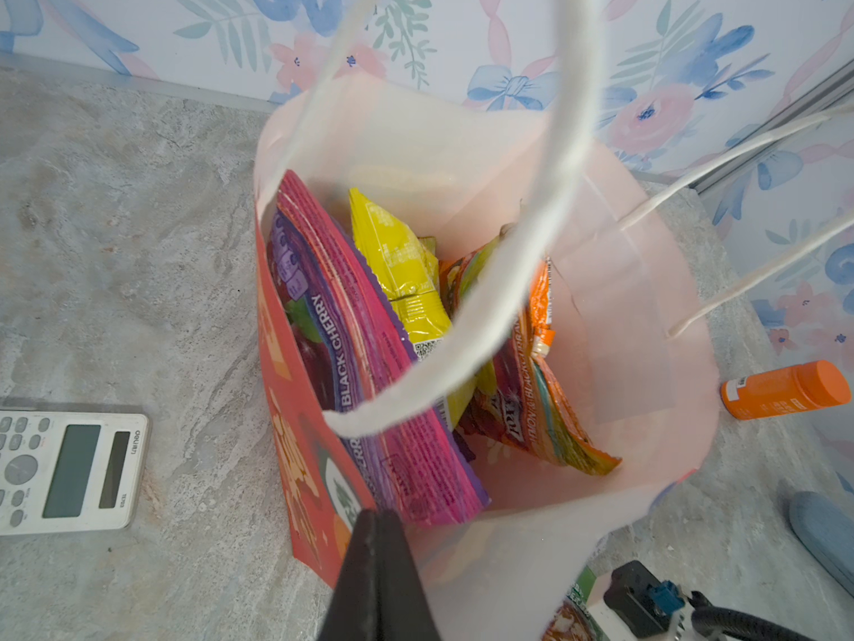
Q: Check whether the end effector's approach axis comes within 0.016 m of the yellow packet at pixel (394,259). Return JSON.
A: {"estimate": false}
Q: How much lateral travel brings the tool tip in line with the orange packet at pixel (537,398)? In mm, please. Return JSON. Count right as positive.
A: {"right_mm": 82}
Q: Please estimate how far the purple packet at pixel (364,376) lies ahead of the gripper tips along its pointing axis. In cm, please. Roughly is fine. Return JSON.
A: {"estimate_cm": 5}
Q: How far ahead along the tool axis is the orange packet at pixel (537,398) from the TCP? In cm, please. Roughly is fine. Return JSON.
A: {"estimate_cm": 9}
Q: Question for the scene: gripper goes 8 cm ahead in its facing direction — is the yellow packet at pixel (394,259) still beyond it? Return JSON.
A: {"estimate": true}
